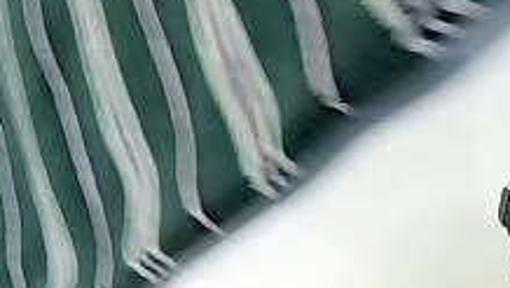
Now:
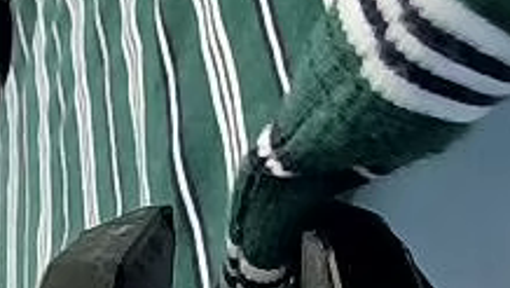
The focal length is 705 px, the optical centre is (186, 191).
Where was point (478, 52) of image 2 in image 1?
moved
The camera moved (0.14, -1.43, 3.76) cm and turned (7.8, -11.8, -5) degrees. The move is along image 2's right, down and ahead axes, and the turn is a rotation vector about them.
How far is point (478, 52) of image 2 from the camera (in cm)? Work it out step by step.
In image 1: it moved, so can't triangulate
Depth ≈ 6.7 cm
